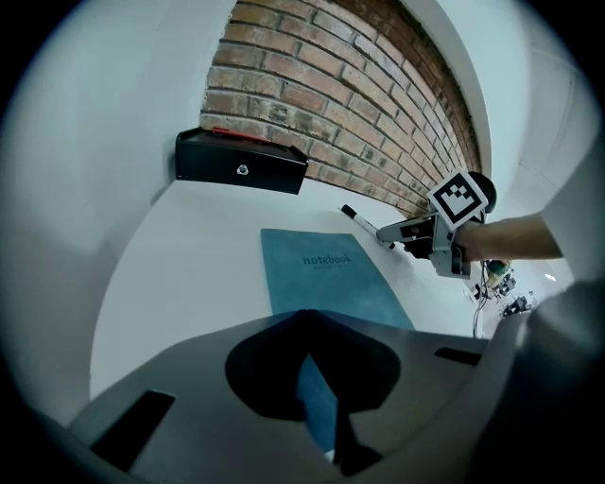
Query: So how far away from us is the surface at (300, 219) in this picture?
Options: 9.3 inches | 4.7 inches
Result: 9.3 inches
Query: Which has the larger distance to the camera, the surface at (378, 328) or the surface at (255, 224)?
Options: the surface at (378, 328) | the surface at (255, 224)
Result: the surface at (255, 224)
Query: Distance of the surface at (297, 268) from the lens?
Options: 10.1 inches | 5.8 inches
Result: 5.8 inches
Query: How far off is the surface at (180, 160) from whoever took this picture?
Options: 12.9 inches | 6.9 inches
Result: 6.9 inches
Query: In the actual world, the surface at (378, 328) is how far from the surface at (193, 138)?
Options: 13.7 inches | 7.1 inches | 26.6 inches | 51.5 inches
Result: 13.7 inches
